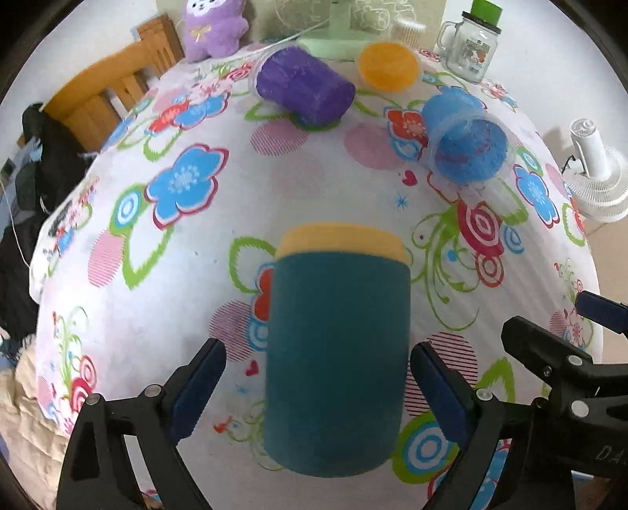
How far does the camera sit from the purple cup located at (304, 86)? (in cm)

15.8cm

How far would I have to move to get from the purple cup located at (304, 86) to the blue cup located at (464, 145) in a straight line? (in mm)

159mm

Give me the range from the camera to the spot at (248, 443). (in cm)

12.0cm

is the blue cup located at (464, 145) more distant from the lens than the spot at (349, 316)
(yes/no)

yes

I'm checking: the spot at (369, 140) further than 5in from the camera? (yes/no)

yes

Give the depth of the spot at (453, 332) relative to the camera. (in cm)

13.9cm

